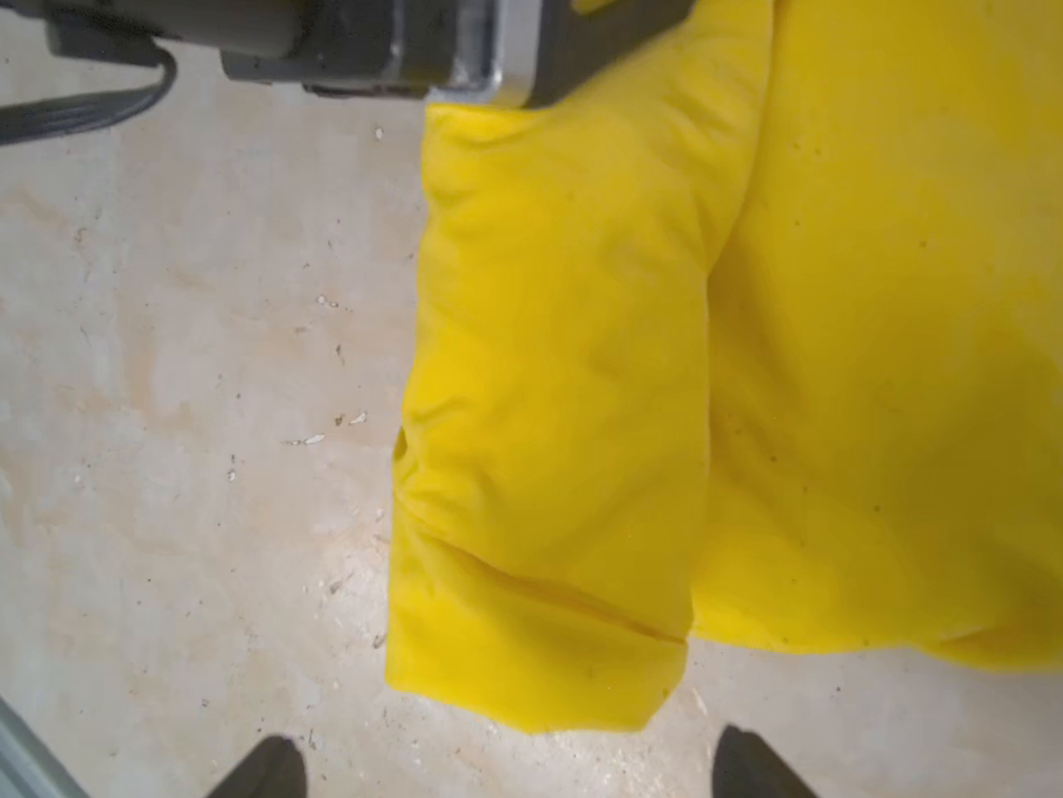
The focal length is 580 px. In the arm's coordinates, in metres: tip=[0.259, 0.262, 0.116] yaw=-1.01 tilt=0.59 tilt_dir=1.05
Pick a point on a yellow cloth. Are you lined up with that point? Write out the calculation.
Yellow cloth: pixel (556, 361)
Spot straight below the gripper: (585, 655)
Gap right in the picture ≈ -0.008 m
Gap up in the picture ≈ 0.061 m
Picture right, in the arm's axes = (cos(yaw), sin(yaw)) = (cos(-1.01), sin(-1.01)) = (0.532, -0.847)
Picture up, in the arm's axes = (-sin(yaw), cos(yaw)) = (0.847, 0.532)
Move = gap right * picture right + gap up * picture up = -0.008 * (0.532, -0.847) + 0.061 * (0.847, 0.532) = (0.047, 0.039) m
Goal = tip + move = (0.259, 0.262) + (0.047, 0.039) = (0.306, 0.301) m
Distance to move = sqrt(0.047^2 + 0.039^2) = 0.061 m
Lined up (within 0.02 m)? 0.061 >= 0.02, so no
